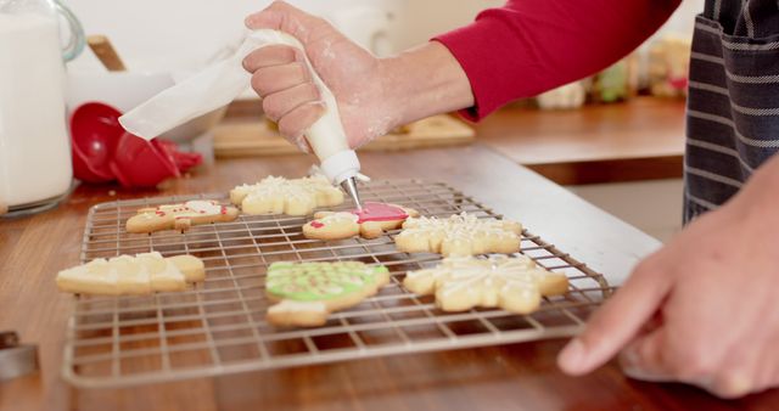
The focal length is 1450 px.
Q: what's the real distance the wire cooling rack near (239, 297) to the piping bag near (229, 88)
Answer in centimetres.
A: It comes to 22.2 centimetres.
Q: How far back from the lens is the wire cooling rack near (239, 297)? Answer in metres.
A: Close to 0.898 metres.
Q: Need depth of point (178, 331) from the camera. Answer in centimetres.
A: I'd say 83.9 centimetres.
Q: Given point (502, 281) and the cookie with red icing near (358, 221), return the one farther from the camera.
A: The cookie with red icing near (358, 221), it's more distant.
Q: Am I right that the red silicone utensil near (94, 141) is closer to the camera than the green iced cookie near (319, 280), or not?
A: No
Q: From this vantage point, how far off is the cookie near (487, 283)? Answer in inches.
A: The depth is 34.0 inches.
